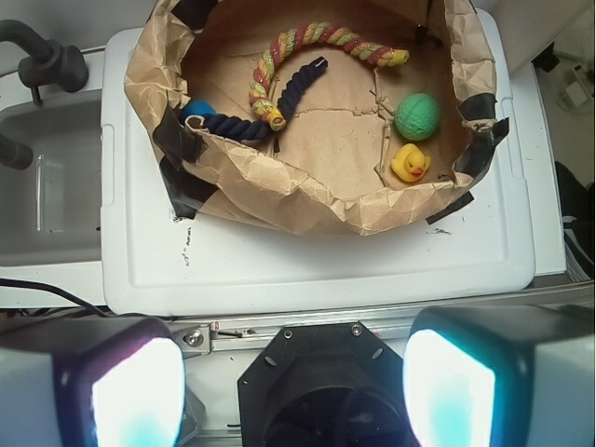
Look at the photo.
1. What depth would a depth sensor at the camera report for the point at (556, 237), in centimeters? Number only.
31.4
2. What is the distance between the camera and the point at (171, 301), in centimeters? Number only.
30.1
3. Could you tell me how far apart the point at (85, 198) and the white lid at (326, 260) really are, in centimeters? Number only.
26.2
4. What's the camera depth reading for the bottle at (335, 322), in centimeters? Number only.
Bottle not visible
